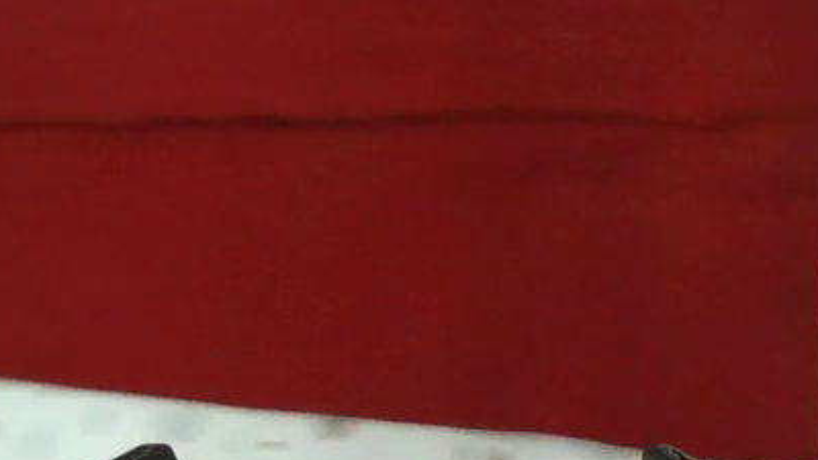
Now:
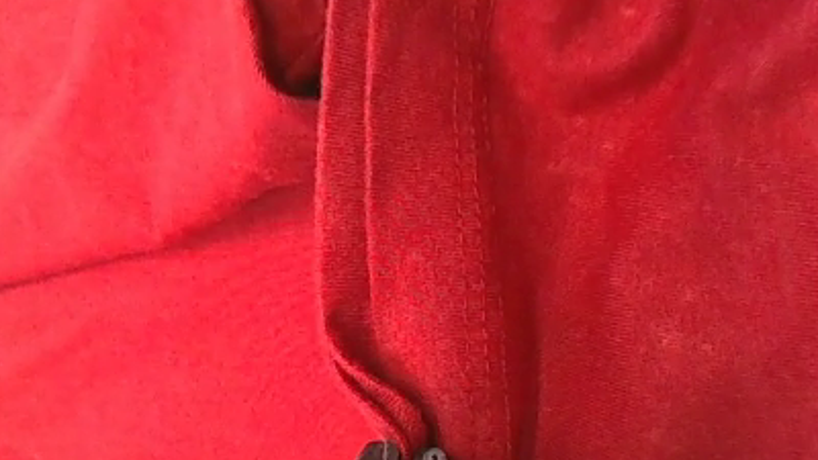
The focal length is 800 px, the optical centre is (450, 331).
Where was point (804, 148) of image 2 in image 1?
[148, 159]
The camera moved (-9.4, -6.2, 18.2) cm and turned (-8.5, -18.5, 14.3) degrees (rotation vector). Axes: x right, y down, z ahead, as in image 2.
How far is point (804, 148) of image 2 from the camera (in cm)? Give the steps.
In image 1: (148, 159)
Lens distortion: small
Without the rotation = (148, 159) rotated by (8.5, 18.5, -14.3) degrees = (366, 95)
Parallax in x = 366 - 804 = -438 px
Pixels from centre = 366 - 450 = -84 px
Depth = (focal length × move right - pixels from centre × move ahead) / parallax = (800 × (-9.4) - (-84) × 18.2) / (-438) = (-7520 - (-1528.8)) / (-438) = -5991.2 / (-438) = 13.7 cm
